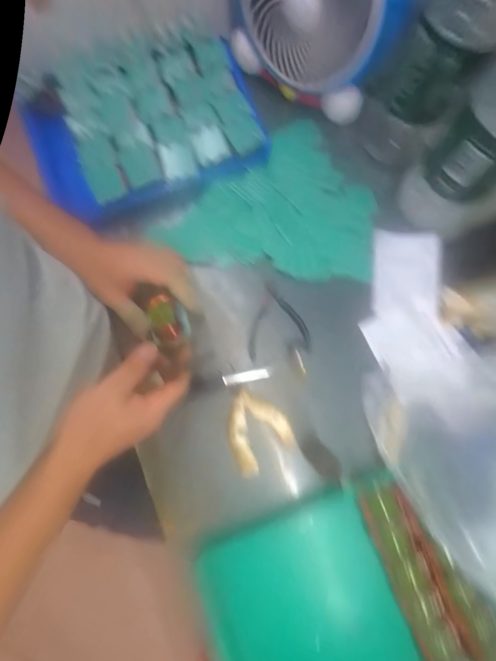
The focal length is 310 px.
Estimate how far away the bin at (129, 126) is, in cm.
45.4
